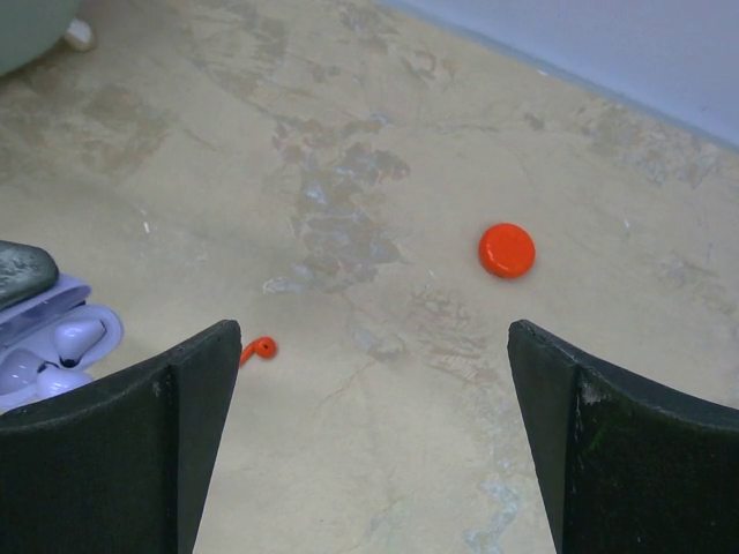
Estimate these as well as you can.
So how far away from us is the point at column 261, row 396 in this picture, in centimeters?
Depth: 33.3 cm.

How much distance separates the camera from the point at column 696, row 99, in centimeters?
Maybe 48.1 cm.

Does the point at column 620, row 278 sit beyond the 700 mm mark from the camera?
no

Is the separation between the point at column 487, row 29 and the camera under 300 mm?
no

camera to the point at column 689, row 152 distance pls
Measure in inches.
Its depth is about 18.9 in.

